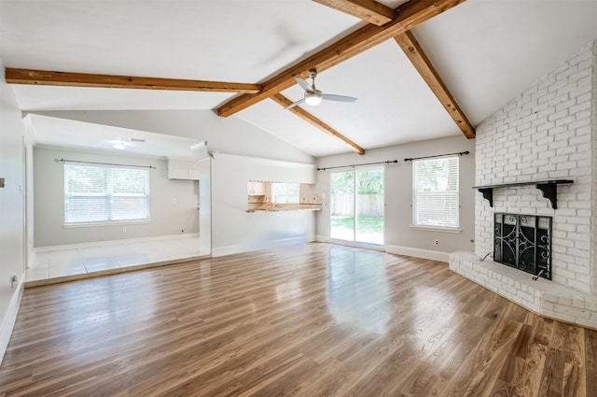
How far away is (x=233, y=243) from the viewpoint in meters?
6.23

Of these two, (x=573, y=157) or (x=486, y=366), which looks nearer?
(x=486, y=366)

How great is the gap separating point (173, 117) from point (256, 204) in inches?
105

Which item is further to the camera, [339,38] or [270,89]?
[270,89]

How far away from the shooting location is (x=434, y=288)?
388 cm

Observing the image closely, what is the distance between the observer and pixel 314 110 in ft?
17.9

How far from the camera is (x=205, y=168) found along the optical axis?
6059 mm

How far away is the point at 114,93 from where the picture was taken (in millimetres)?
3822

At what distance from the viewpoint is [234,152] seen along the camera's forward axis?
6.28 meters

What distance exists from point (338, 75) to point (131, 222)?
6.58 metres

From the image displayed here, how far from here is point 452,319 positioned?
289cm

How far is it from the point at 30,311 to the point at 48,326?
61 cm

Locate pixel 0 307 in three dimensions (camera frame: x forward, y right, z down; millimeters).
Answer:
(2297, -2466, 903)

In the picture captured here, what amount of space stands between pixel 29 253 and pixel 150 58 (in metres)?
4.77

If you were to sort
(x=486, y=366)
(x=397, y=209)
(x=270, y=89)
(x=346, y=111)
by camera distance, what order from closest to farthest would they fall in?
(x=486, y=366)
(x=270, y=89)
(x=346, y=111)
(x=397, y=209)

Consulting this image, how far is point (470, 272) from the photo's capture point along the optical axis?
430cm

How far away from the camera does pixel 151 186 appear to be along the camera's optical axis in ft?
25.5

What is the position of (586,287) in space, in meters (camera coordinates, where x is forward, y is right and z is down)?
(2.92, 3.02, 0.93)

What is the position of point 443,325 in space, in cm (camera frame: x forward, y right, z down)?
(275, 144, 126)

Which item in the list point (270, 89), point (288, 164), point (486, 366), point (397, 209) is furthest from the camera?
point (288, 164)

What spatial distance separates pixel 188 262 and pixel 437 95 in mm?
5173

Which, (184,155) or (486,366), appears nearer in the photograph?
(486,366)

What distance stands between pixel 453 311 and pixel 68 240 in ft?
26.2
